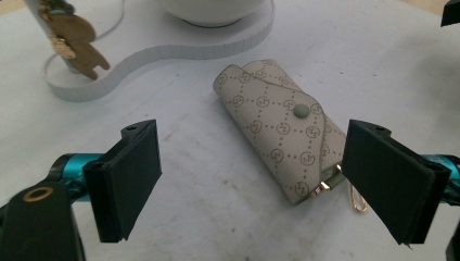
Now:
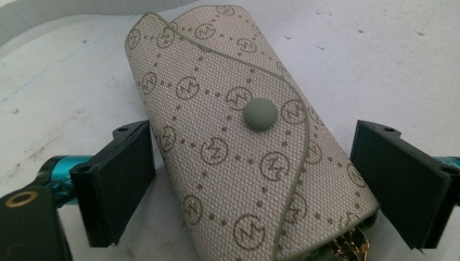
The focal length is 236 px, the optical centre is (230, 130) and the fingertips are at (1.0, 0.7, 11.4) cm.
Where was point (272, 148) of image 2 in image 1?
[310, 124]
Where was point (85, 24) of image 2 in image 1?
[175, 64]
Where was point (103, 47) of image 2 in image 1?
[190, 78]
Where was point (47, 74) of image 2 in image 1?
[159, 94]
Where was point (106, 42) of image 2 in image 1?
[191, 76]
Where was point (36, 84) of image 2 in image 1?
[154, 99]
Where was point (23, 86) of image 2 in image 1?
[146, 100]
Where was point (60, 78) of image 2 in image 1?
[168, 96]
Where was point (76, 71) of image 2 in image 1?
[177, 92]
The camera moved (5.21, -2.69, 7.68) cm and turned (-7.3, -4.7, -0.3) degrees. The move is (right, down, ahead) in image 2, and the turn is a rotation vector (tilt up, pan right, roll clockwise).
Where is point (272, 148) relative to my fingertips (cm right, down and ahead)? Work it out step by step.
Match in image 1: (310, 124)
Lens distortion: small
With the camera's turn undone = (310, 124) rotated by (7.3, 4.7, 0.3) degrees = (333, 93)
Shift in x = 333 - 272 = 61 px
Pixels from centre = 333 - 230 = 103 px
Depth = (focal length · move right - pixels from centre · move ahead) / shift = (236 · 5.21 - 103 · 7.68) / 61 = (1229.56 - 791.04) / 61 = 438.52 / 61 = 7.2 cm
Right of the camera = (x - centre x) · depth / focal length = (272 - 230) · 7.2 / 236 = 1.3 cm
Down from the camera = (y - centre y) · depth / focal length = (148 - 130) · 7.2 / 236 = 0.5 cm
From the fingertips = (right, down, depth) - fingertips = (1.3, 0.5, 7.2) - (1.0, 0.7, 11.4) = (0.3, -0.2, -4.2) cm
Between the fingers? maybe
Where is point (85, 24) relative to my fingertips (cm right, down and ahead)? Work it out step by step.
Match in image 1: (175, 64)
Lens distortion: small
With the camera's turn undone = (175, 64) rotated by (7.3, 4.7, 0.3) degrees = (194, 31)
Shift in x = 194 - 85 = 109 px
Pixels from centre = 194 - 230 = -36 px
Depth = (focal length · move right - pixels from centre · move ahead) / shift = (236 · 5.21 - (-36) · 7.68) / 109 = (1229.56 - (-276.48)) / 109 = 1506.04 / 109 = 13.8 cm
Right of the camera = (x - centre x) · depth / focal length = (85 - 230) · 13.8 / 236 = -8.5 cm
Down from the camera = (y - centre y) · depth / focal length = (24 - 130) · 13.8 / 236 = -6.2 cm
From the fingertips = (right, down, depth) - fingertips = (-8.5, -6.2, 13.8) - (1.0, 0.7, 11.4) = (-9.5, -6.9, 2.4) cm
Between the fingers? no
